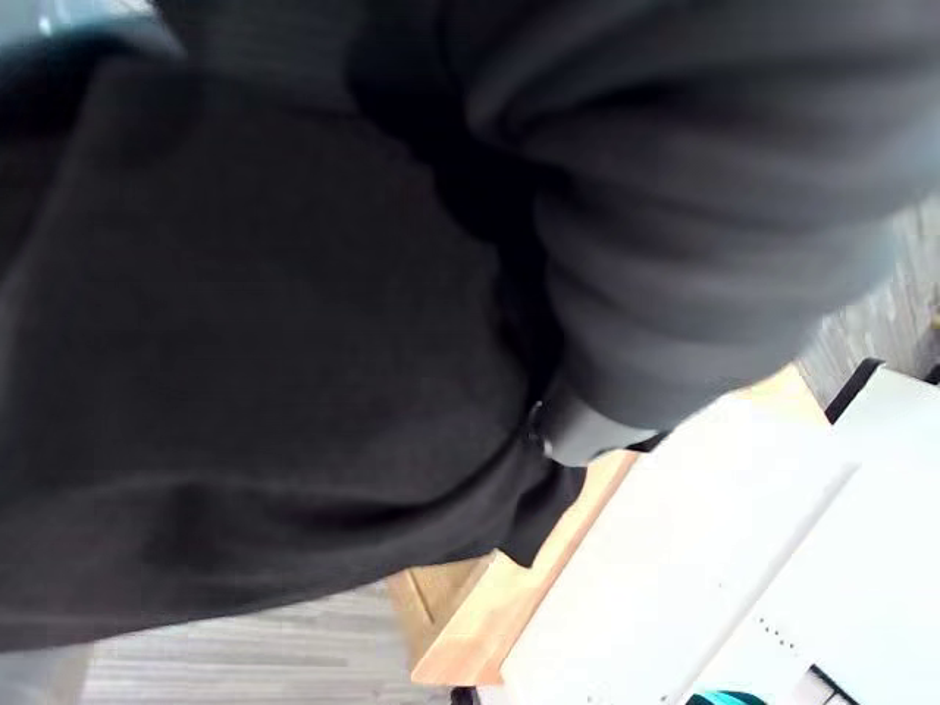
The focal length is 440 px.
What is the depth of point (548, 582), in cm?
38.5
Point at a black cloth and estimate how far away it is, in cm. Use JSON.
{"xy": [266, 392], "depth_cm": 6.9}
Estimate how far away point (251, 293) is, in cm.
6.5
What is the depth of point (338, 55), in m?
0.063
